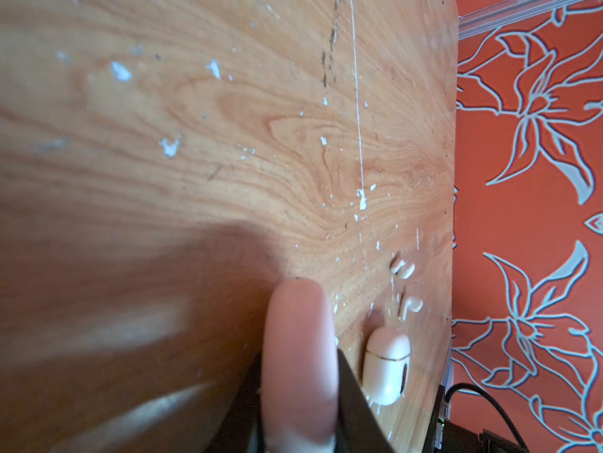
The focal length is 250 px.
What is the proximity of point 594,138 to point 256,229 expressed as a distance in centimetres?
78.7

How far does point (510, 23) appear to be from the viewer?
58.9 centimetres

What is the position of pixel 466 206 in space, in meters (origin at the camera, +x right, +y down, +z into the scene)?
(0.434, -0.051, 0.678)

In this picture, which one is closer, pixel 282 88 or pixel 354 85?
pixel 282 88

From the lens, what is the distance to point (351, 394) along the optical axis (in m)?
0.074

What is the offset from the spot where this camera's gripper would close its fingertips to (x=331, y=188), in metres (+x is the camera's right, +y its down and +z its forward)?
(0.018, -0.067, 0.037)

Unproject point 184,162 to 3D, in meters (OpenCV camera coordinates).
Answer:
(-0.032, -0.016, 0.068)

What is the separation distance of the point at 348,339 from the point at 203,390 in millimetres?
104

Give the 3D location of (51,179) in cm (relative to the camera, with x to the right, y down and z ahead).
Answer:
(-4.7, -0.8, 4.7)

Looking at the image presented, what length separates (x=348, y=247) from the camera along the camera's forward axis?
0.154 meters

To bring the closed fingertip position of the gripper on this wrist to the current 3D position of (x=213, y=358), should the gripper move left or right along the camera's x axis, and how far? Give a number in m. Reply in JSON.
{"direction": "left", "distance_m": 0.025}

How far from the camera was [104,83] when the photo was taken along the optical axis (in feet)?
0.171

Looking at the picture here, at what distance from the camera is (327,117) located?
127mm

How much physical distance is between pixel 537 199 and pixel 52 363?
2.665ft

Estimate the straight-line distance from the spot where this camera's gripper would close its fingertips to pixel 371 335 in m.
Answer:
0.102

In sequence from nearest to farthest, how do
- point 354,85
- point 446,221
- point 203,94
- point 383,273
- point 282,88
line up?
point 203,94, point 282,88, point 354,85, point 383,273, point 446,221

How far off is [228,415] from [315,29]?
14.2cm

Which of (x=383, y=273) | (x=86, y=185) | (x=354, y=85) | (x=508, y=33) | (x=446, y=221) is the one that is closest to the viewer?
(x=86, y=185)

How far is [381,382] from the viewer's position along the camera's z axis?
0.169 m

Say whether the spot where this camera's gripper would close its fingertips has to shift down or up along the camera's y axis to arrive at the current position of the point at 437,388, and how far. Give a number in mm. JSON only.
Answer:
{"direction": "down", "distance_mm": 235}

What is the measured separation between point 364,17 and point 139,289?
7.31 inches

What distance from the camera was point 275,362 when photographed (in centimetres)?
6.9

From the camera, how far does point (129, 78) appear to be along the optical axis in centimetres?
5.6

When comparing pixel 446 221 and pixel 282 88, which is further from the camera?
pixel 446 221

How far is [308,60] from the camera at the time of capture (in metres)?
0.112

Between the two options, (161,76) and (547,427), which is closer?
(161,76)

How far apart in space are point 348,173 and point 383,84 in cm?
9.0
